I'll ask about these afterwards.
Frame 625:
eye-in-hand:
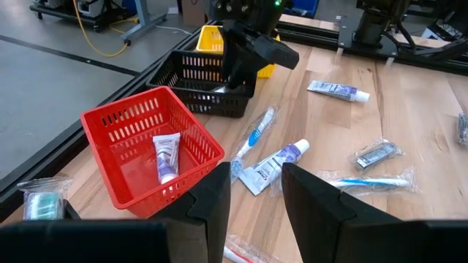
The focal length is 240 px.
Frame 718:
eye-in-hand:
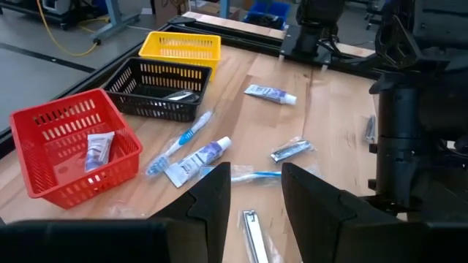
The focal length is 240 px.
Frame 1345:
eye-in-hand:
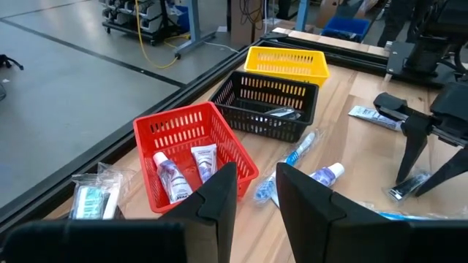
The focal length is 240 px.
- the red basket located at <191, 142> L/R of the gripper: Left
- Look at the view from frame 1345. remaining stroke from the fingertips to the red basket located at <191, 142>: 9.2in
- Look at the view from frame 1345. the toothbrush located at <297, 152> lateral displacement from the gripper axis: Right 3.0in
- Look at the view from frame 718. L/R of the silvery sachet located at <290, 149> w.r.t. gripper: Right
